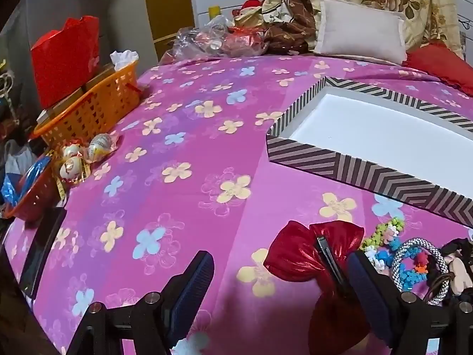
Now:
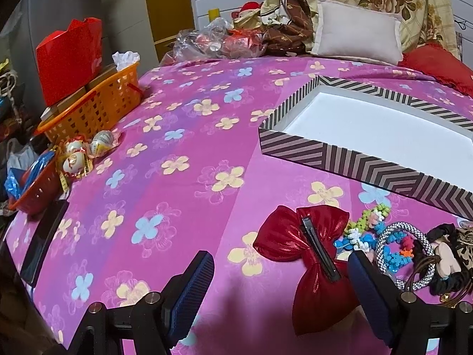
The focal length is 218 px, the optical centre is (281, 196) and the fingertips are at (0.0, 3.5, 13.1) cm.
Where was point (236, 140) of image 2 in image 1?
[241, 146]
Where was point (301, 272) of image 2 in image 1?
[316, 294]
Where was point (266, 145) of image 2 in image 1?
[274, 152]
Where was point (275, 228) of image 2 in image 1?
[287, 245]
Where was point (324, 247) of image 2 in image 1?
[340, 267]
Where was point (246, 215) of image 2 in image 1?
[255, 230]
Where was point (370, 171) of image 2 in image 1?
[384, 182]
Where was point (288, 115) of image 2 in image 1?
[295, 119]
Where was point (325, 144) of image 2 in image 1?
[337, 154]
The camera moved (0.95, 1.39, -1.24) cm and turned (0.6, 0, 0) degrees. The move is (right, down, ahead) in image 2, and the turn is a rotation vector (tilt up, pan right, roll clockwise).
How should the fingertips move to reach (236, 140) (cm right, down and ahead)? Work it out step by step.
Same point in image 1: (241, 146)
Lens distortion: small
Without the rotation = (241, 146) rotated by (-0.6, 0, 0) degrees = (241, 148)
Shift in y = 148 - 140 = 8 px, too small to triangulate
Depth by eye ≈ 28.7 cm
Right of the camera ≈ -6.1 cm
Down from the camera ≈ -7.5 cm
Offset = (right, down, depth) - fingertips = (-6.1, -7.5, 28.7) - (0.0, 3.5, 13.1) = (-6.1, -11.0, 15.6) cm
Between the fingers? no
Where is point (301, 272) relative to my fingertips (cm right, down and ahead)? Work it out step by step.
Same point in image 1: (316, 294)
Lens distortion: too large to triangulate
Depth by eye ≈ 16.2 cm
Right of the camera ≈ 1.5 cm
Down from the camera ≈ 5.9 cm
Offset = (right, down, depth) - fingertips = (1.5, 5.9, 16.2) - (0.0, 3.5, 13.1) = (1.5, 2.4, 3.1) cm
Between the fingers? no
